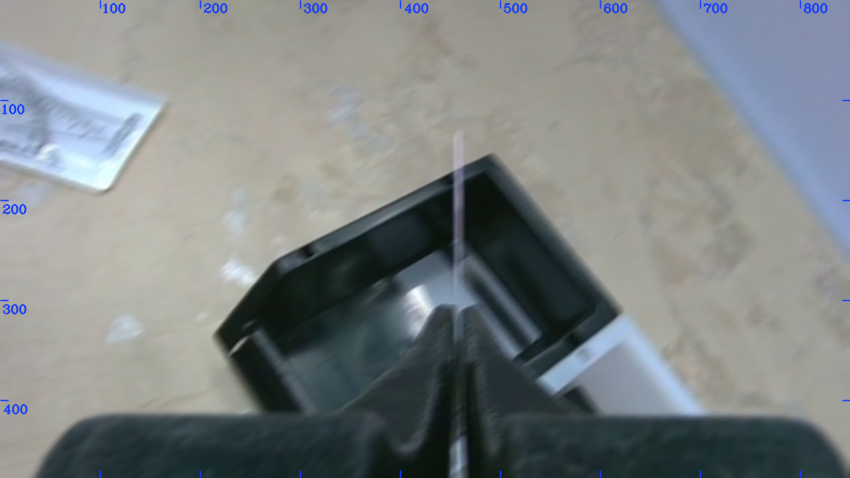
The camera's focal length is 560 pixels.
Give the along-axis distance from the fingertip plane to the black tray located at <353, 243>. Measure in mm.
107
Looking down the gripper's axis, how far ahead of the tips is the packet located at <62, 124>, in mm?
212
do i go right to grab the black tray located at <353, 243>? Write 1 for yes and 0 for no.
0
